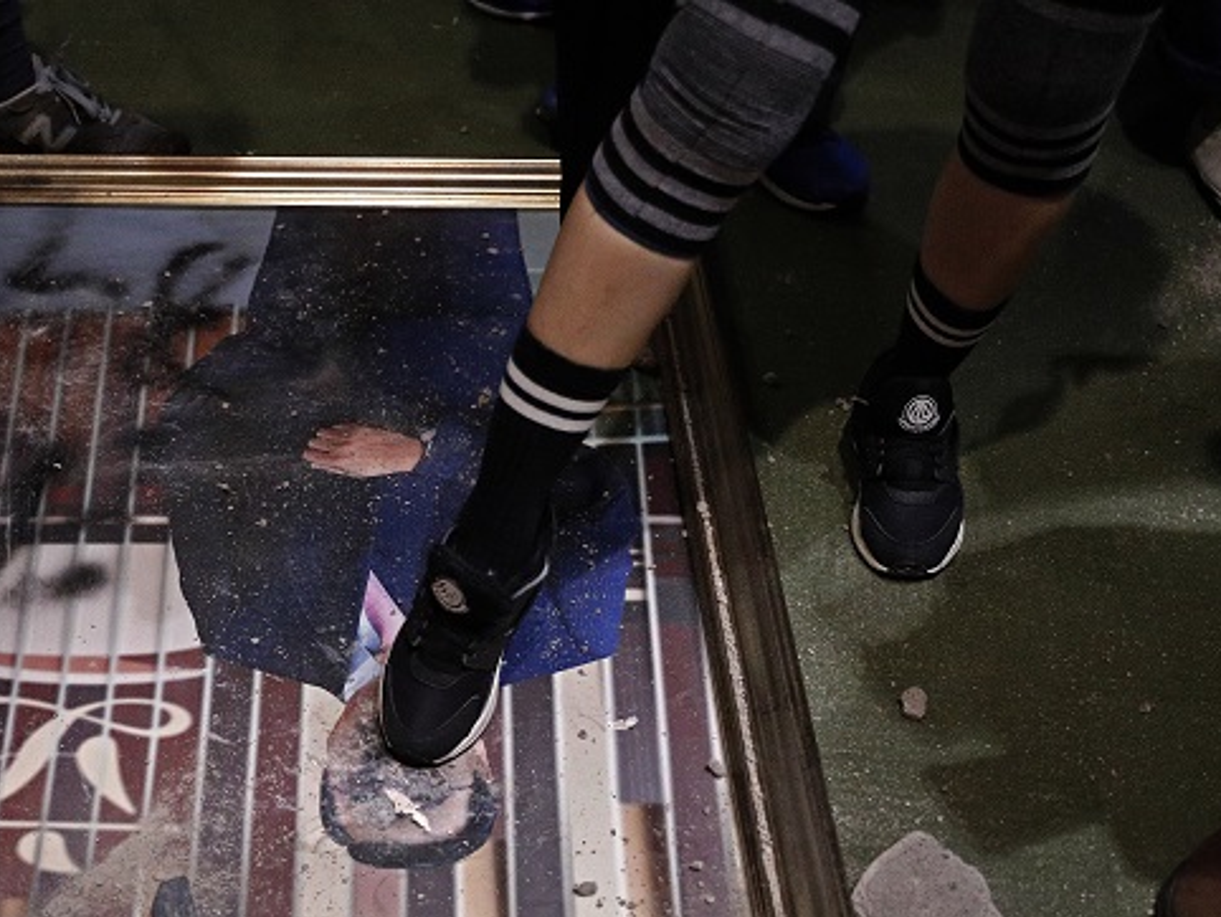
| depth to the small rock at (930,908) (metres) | 1.76 |
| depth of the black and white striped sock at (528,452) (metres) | 1.64 |
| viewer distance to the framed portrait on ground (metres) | 1.83 |
